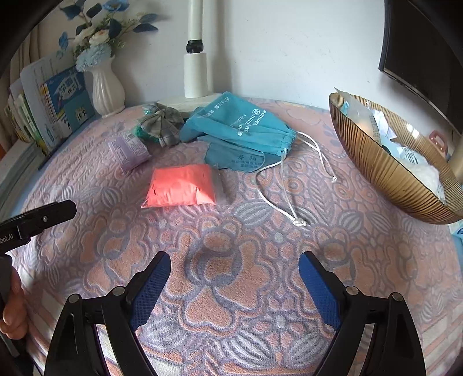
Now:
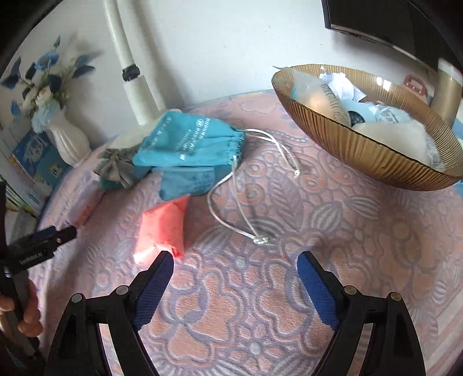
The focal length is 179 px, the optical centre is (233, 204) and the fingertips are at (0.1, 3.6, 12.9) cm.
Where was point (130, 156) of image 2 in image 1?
[176, 119]
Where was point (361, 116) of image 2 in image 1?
[390, 152]
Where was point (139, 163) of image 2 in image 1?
[191, 126]
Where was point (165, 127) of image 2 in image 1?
[223, 105]
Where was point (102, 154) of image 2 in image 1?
[148, 107]
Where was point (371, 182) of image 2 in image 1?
[387, 206]
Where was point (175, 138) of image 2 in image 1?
[230, 117]
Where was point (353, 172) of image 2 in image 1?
[374, 193]
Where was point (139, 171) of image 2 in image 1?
[184, 135]
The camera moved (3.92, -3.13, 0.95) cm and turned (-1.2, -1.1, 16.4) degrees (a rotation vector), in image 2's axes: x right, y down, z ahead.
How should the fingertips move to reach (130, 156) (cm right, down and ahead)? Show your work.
Match in image 1: (176, 119)
Lens distortion: too large to triangulate
Depth by eye ≈ 21.9 cm
Right of the camera ≈ -14.6 cm
Down from the camera ≈ -6.8 cm
From the fingertips = (right, down, depth) - fingertips = (-14.6, -6.8, 21.9) - (0.1, 3.6, 12.9) = (-14.7, -10.4, 9.0) cm
Would the fingertips close on that exact spot? no
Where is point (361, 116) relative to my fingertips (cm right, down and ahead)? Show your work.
Match in image 1: (390, 152)
Lens distortion: too large to triangulate
Depth by eye ≈ 15.3 cm
Right of the camera ≈ 15.3 cm
Down from the camera ≈ -10.6 cm
From the fingertips = (right, down, depth) - fingertips = (15.3, -10.6, 15.3) - (0.1, 3.6, 12.9) = (15.2, -14.2, 2.4) cm
Would the fingertips close on that exact spot? no
